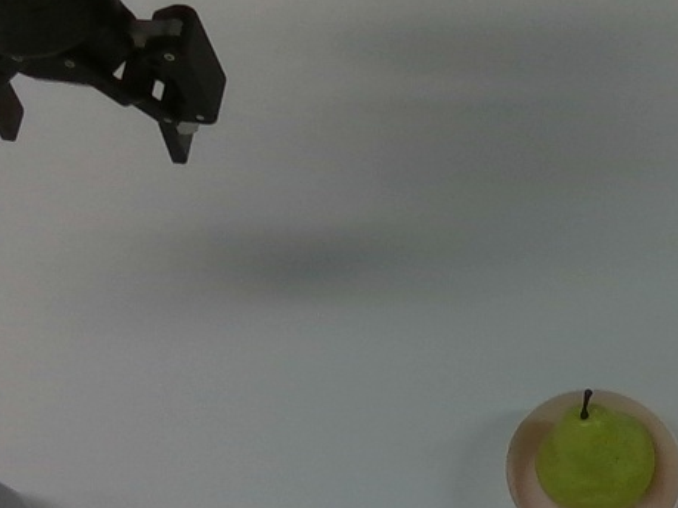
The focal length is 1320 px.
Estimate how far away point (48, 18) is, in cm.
58.2
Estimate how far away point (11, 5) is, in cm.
56.8
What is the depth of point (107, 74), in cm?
64.4
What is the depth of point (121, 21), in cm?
63.2
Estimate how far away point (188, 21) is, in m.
0.633
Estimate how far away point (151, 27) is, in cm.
63.0
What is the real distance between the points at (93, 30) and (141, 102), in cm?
6.2
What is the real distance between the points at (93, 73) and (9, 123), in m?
0.100
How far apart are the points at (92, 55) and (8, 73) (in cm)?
4.7
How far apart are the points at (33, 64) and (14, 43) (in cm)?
5.9
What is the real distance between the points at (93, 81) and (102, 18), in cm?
4.6
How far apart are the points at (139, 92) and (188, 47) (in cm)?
4.1
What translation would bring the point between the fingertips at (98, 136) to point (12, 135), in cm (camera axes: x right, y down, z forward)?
-4.4, 0.1, -0.7
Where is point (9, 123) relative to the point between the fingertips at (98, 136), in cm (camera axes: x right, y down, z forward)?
-4.4, -0.4, -1.2
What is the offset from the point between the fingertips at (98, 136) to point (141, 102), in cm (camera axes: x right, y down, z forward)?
4.0, -0.4, -5.7
